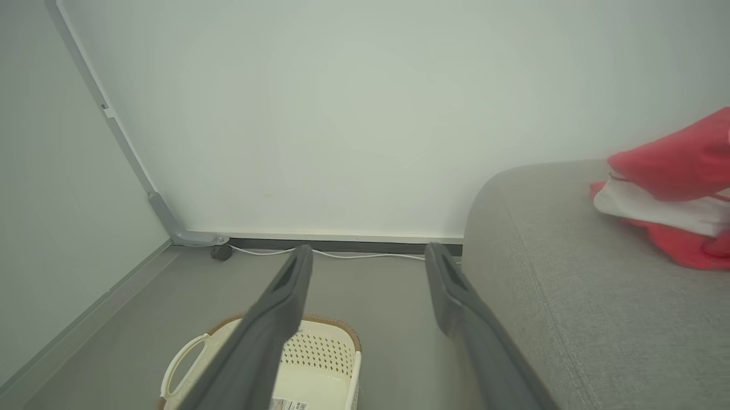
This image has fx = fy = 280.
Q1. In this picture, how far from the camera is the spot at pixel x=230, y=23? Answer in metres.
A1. about 0.611 m

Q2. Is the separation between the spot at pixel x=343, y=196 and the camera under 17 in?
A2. no

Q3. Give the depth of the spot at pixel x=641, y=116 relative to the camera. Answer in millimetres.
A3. about 561 mm

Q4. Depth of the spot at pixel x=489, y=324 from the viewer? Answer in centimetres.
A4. about 7.1 cm

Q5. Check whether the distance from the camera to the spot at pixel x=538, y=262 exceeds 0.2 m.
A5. yes

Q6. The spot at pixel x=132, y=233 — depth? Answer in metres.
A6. about 0.859 m

